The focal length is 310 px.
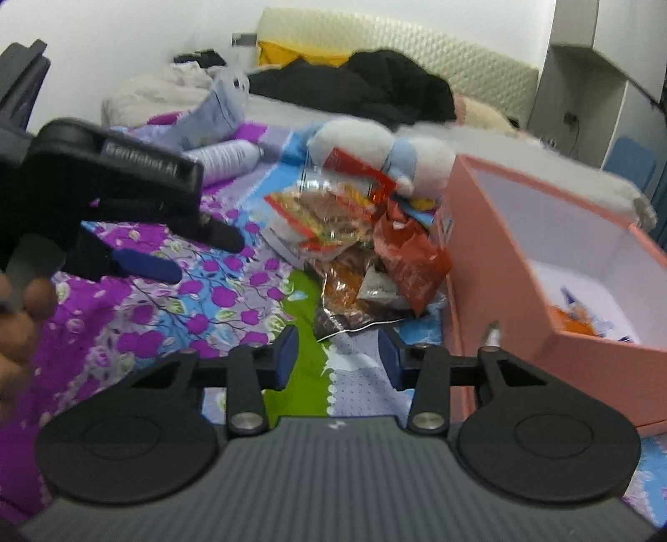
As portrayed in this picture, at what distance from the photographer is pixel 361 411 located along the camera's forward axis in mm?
188

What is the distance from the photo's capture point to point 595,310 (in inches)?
12.64

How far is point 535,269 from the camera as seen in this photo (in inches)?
15.01

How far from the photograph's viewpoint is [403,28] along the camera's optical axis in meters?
1.472

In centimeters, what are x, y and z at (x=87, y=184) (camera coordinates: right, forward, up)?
(-10.8, 9.8, 3.2)

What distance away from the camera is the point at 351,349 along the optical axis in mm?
228

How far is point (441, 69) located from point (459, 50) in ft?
0.624

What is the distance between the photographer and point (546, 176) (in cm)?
60.8

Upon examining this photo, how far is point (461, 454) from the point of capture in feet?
0.148

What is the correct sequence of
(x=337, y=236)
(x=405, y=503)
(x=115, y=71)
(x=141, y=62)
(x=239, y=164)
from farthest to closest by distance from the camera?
(x=141, y=62)
(x=115, y=71)
(x=239, y=164)
(x=337, y=236)
(x=405, y=503)

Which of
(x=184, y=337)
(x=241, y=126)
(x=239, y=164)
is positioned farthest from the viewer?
(x=241, y=126)

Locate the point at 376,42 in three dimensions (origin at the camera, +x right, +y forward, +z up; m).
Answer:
(0.231, 1.530, 1.298)

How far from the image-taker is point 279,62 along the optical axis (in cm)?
150.4

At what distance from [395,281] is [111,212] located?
8.58 inches

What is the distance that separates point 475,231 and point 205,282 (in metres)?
0.238

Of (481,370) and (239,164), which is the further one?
(239,164)

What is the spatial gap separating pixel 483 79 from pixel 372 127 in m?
1.687

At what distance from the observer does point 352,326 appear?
0.818ft

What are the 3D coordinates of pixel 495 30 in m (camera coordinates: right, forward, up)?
(1.024, 1.413, 1.483)

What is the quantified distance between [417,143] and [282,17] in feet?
5.730

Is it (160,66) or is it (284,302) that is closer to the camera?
(284,302)

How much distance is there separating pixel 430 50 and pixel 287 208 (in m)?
1.803

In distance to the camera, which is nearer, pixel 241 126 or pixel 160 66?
pixel 241 126
